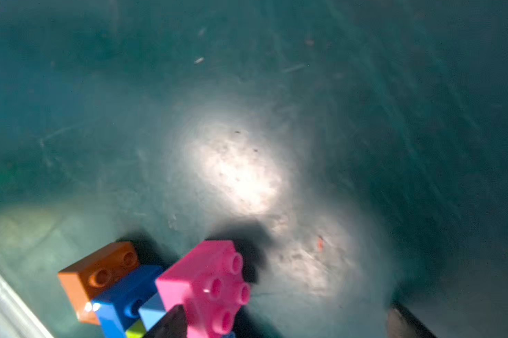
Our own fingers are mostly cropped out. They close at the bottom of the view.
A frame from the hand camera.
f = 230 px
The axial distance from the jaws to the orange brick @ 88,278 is 2.8 cm.
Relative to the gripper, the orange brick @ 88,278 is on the left.
